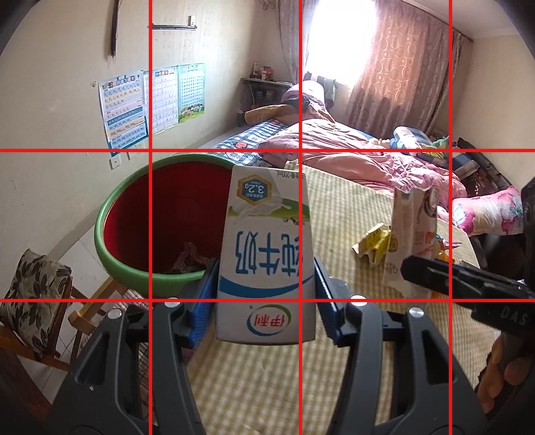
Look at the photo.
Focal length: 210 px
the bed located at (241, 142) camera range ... 124 centimetres
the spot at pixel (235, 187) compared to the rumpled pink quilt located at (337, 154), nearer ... The spot at pixel (235, 187)
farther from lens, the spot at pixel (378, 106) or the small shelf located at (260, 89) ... The small shelf located at (260, 89)
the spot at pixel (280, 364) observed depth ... 16 centimetres
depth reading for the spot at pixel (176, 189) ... 33 centimetres
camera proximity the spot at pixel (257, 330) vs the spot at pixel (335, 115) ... The spot at pixel (257, 330)
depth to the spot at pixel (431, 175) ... 102 centimetres
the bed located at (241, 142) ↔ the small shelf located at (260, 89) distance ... 180 centimetres
